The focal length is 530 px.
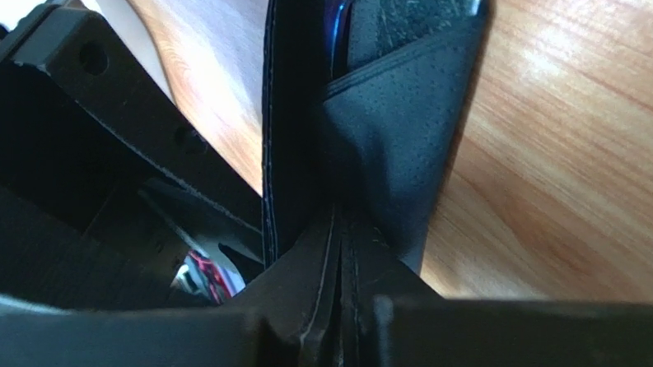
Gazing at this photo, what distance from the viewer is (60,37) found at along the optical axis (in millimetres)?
121

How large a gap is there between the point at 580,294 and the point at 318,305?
4.7 cm

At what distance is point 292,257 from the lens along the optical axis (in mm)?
103

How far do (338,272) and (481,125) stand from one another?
0.036m

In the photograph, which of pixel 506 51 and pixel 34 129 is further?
pixel 34 129

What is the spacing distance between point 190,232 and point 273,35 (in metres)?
0.090

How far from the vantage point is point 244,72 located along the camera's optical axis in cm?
18.7

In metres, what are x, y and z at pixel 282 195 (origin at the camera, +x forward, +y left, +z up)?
(0.129, 0.011, -0.003)

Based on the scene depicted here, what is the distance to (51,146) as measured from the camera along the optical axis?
5.32 inches

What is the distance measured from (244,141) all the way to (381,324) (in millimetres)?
217

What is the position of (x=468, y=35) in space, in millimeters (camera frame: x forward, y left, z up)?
(77, -21, 22)

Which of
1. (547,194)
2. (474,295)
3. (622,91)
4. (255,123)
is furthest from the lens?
(255,123)

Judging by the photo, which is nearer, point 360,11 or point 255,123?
point 360,11

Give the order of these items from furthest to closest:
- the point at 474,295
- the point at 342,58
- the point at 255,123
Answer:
1. the point at 255,123
2. the point at 474,295
3. the point at 342,58

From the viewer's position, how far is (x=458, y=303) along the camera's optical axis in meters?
0.035

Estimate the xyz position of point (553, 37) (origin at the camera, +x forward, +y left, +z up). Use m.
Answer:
(0.066, -0.029, 0.019)

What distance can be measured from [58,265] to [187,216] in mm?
54

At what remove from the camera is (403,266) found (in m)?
0.097

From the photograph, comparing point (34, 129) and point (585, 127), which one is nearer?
point (585, 127)

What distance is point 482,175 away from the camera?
3.84 inches

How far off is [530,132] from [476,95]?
11mm

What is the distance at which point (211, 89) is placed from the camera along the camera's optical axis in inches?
9.75

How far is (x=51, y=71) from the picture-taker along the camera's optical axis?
4.64 inches
